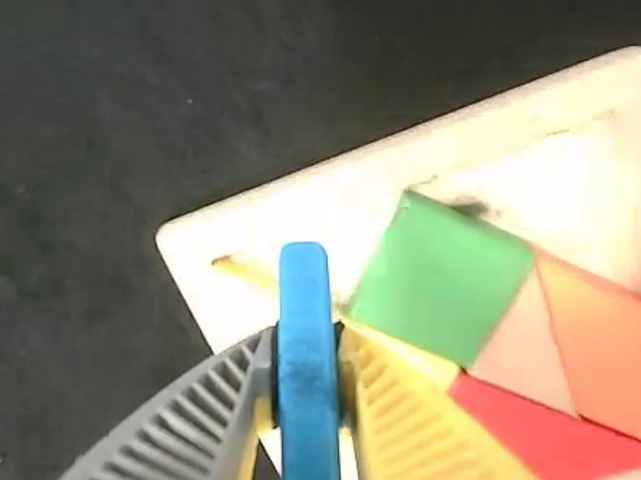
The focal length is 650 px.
| camera-to-wooden tray at (312,203) distance | 15.7 cm |
| camera-to-pixel (515,464) distance | 9.0 cm |
| camera-to-pixel (565,443) distance | 18.3 cm |
| camera-to-pixel (355,315) distance | 16.8 cm |
| camera-to-pixel (365,161) distance | 15.2 cm |
| camera-to-pixel (391,168) distance | 15.3 cm |
